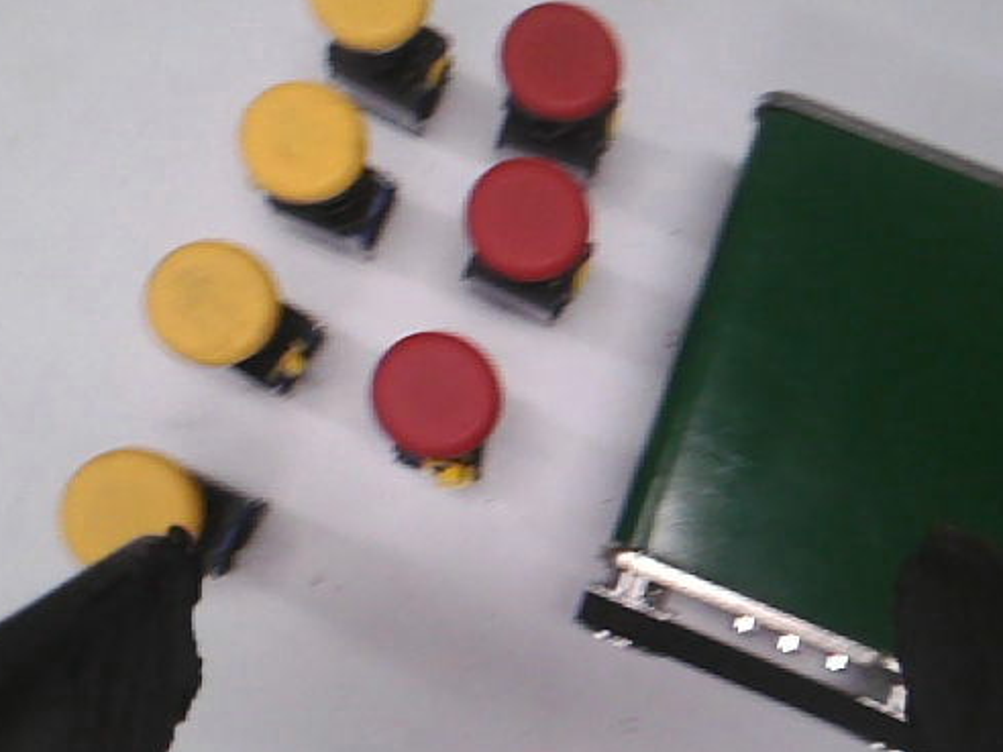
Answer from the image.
- In this photo, which way should my eyes move to go from the yellow button near column 129, row 494 to the red button near column 559, row 51, left or right?
(A) right (B) left
- A
- After a 90-degree clockwise rotation of the image, is the yellow button near column 129, row 494 positioned below or above the red button near column 559, row 51?
(A) below (B) above
- B
